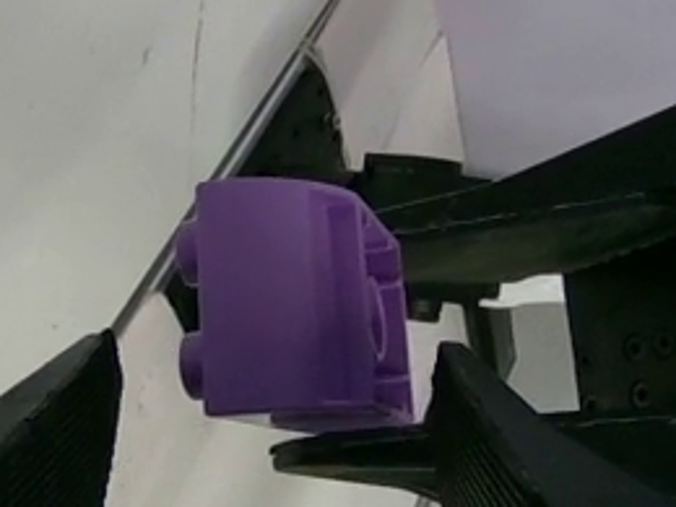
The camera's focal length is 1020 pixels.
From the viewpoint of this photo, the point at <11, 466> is 9.7 cm away.
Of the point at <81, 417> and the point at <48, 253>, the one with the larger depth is the point at <48, 253>.
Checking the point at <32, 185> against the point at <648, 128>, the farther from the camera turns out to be the point at <32, 185>.
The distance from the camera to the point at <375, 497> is 88.9 cm.
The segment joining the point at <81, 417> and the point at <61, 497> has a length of 1.2 cm.
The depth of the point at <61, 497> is 11.4 cm.
